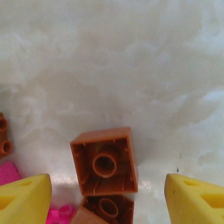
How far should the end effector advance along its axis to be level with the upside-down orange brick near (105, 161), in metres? 0.019
